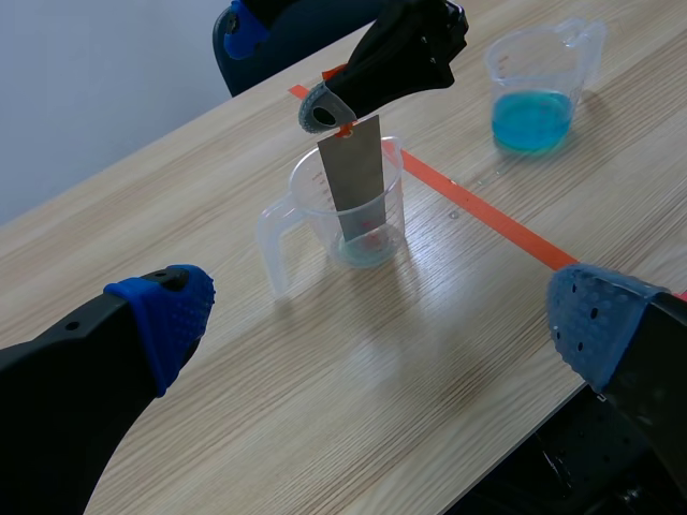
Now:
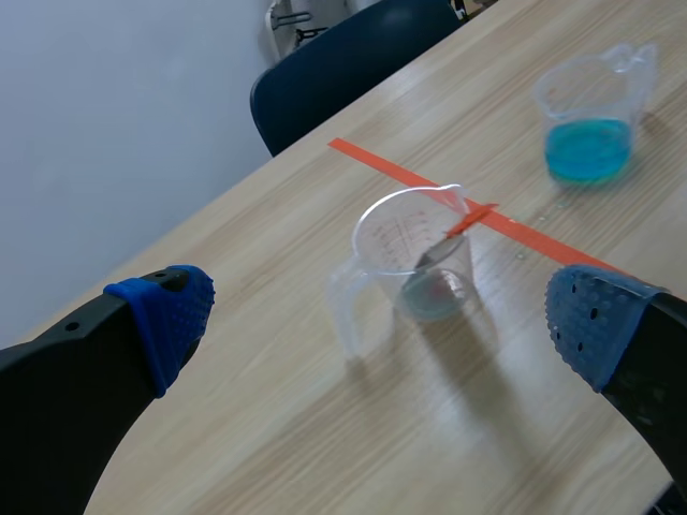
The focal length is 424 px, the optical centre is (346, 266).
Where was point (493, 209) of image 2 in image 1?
[435, 170]
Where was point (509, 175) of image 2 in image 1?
[456, 138]
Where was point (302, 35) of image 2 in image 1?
out of view
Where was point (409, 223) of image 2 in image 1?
hidden
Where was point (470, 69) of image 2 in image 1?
hidden
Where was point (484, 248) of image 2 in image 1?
[421, 205]
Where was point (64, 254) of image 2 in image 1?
[2, 177]
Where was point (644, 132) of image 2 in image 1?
[586, 111]
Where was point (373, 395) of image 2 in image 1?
[295, 333]
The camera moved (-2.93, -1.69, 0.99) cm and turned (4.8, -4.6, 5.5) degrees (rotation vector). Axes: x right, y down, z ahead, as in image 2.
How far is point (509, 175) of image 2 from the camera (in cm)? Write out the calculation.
Match in image 1: (456, 138)
Lens distortion: small
Without the rotation = (456, 138) rotated by (-4.8, 4.6, -5.5) degrees = (479, 162)
Shift in x = 479 - 509 = -30 px
Pixels from centre = 479 - 346 = 133 px
Depth = (focal length * move right - pixels from centre * move ahead) / shift = (424 * (-2.93) - 133 * 0.99) / (-30) = (-1242.32 - 131.67) / (-30) = -1373.99 / (-30) = 45.8 cm
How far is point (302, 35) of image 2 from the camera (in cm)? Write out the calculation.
Match in image 1: out of view, so can't triangulate
Depth: about 245.1 cm
